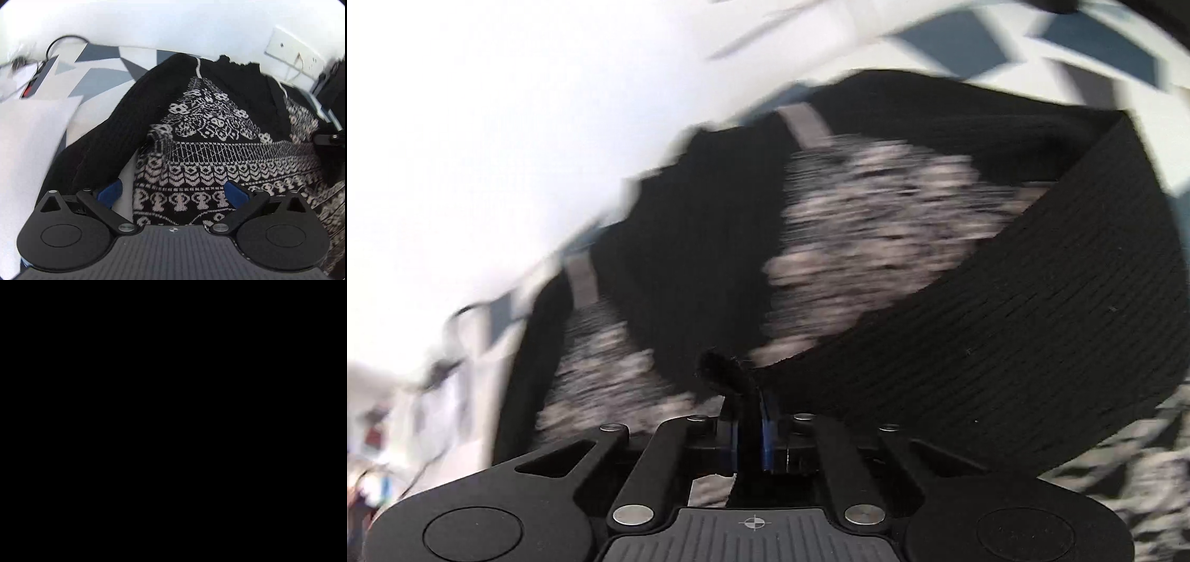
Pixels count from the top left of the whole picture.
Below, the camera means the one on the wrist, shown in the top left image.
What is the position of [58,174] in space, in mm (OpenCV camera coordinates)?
(-115, 33, 129)

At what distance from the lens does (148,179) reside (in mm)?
145

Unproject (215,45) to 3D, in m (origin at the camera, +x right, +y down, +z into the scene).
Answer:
(0.111, -0.252, 0.352)

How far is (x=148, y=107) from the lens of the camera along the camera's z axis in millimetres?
176

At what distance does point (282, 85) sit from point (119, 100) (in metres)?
0.42

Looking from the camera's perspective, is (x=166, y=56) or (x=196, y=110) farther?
(x=166, y=56)

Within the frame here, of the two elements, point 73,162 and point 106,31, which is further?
point 106,31

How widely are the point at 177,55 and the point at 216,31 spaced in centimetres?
17.7

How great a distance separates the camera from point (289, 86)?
0.36 metres

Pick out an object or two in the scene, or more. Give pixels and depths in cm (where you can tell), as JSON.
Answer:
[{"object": "white wall plate", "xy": [295, 53], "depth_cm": 33.3}, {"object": "black knit sweater", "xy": [204, 133], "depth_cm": 20.4}, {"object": "black cable", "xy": [71, 36]}]

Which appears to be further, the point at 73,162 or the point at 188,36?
the point at 188,36

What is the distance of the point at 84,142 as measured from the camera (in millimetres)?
155

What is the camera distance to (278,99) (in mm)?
298

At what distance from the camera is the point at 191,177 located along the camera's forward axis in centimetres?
16.7

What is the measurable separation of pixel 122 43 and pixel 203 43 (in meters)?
0.21

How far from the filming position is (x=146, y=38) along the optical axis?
333 millimetres

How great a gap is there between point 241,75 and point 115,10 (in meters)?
0.34

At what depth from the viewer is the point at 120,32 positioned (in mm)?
313
